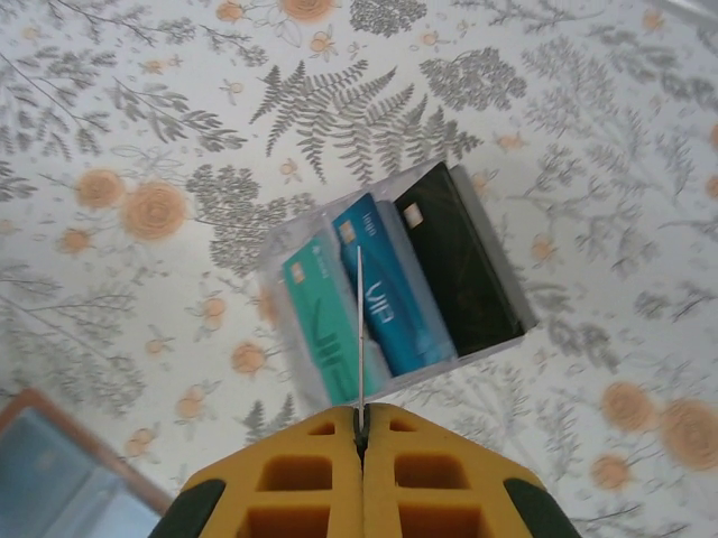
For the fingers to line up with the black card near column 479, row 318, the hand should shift 5.6 cm to the right.
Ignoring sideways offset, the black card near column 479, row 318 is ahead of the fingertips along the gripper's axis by 11.0 cm.
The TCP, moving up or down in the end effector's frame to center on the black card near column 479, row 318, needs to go 4.3 cm down.
